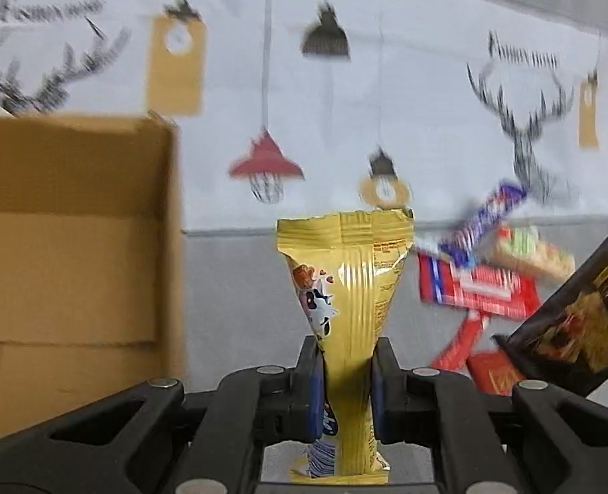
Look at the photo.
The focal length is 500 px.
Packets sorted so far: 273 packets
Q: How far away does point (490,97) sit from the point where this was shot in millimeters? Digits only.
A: 611
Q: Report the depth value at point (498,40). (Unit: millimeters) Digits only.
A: 603
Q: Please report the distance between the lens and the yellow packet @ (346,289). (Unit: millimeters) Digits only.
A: 134
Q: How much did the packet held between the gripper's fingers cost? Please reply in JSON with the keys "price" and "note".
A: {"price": null, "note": "The photo doesn't show what the packet cost, so I can't tell."}
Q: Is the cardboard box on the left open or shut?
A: The cardboard box is open.
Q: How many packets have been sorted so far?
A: 273 packets
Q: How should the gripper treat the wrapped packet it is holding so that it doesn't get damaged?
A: Hold it with a light but steady squeeze, so that it doesn't slip and whatever is inside isn't crushed.
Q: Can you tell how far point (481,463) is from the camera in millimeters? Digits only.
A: 66
